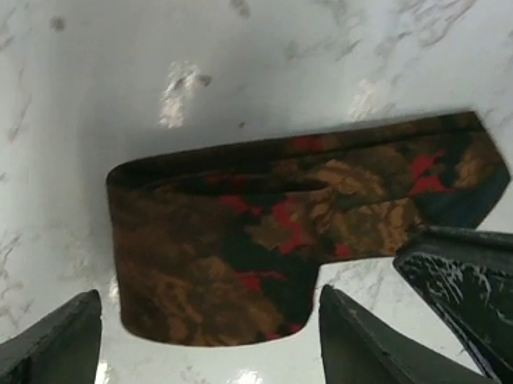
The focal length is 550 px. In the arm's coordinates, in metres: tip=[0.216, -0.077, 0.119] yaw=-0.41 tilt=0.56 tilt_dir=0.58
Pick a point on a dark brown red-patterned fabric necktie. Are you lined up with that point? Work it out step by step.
Dark brown red-patterned fabric necktie: at (224, 230)
Going straight down, the gripper lands at: (154, 218)
Gap right in the image: about 0.025 m
Gap up in the image: about -0.005 m
Image right, in the arm's axes = (cos(yaw), sin(yaw)) = (cos(-0.41), sin(-0.41)) = (0.917, -0.399)
Image up, in the arm's axes = (-sin(yaw), cos(yaw)) = (0.399, 0.917)
Move = gap right * image right + gap up * image up = 0.025 * (0.917, -0.399) + (-0.005) * (0.399, 0.917) = (0.021, -0.015) m
Target = tip + move = (0.216, -0.077) + (0.021, -0.015) = (0.237, -0.092) m
Length of the move = sqrt(0.021^2 + (-0.015)^2) = 0.026 m
Lined up (within 0.02 m)? 0.026 >= 0.02, so no
